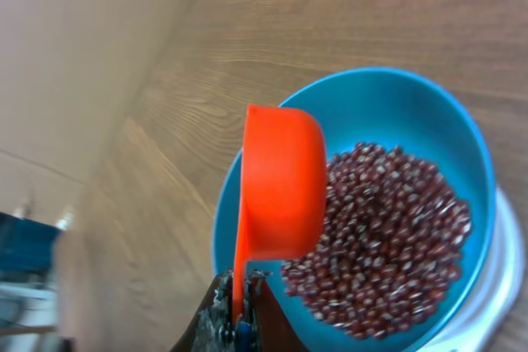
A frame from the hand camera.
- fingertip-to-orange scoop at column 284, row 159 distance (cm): 4.2
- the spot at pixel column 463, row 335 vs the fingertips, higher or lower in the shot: lower
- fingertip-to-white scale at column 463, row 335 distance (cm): 14.8
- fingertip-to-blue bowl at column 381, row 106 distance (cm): 15.5
